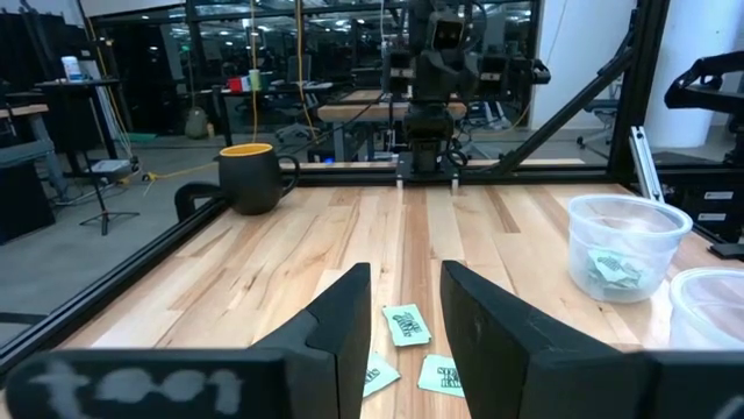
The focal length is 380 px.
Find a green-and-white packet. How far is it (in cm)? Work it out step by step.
Position in the image: (407, 325)
Edge pixels: (390, 330), (422, 319)
Size in pixels = √((422 − 390)² + (330 − 319)²) = 34 px
Real size ≈ 3.4 cm
Distance from the camera = focal length × real size ÷ size in pixels = 380 × 3.4 ÷ 34 = 38.0 cm
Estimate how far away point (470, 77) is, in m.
0.51
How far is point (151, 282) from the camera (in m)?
0.45
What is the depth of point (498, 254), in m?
0.48
